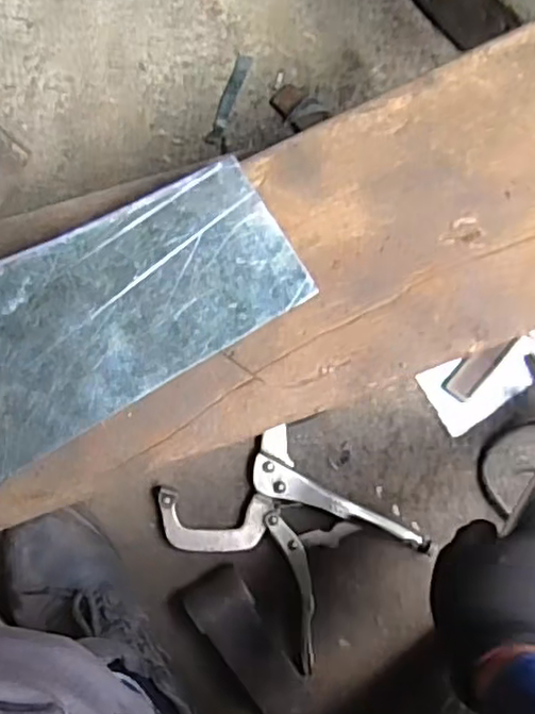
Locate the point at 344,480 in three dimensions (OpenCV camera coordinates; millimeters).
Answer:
(69, 123, 680)

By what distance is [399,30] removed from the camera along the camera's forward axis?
748mm

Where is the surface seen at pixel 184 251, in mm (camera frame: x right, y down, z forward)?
(-50, -59, 395)

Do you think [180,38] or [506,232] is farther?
[180,38]

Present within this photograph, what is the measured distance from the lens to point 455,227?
1.353ft

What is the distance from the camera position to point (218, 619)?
2.021ft

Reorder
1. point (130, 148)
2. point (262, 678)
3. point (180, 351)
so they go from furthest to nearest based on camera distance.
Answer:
point (130, 148) → point (262, 678) → point (180, 351)

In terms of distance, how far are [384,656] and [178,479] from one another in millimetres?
258

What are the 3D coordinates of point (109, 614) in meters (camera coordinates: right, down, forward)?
(-0.136, 0.221, 0.554)

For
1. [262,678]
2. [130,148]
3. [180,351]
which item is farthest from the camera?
[130,148]

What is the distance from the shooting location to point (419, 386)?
0.70 m

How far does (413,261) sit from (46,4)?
554 mm

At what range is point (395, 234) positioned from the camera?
410 millimetres

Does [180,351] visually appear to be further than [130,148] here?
No

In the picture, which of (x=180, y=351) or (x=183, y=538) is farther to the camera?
(x=183, y=538)

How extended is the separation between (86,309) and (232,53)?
0.45 m

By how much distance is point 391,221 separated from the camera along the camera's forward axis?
1.347 feet

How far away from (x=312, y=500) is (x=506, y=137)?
1.163 ft

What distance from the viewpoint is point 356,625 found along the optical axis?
0.66m

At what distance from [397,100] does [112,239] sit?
0.18m

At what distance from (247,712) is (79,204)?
49.4 centimetres

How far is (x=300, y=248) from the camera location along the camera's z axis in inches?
15.92

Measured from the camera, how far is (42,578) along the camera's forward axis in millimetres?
567
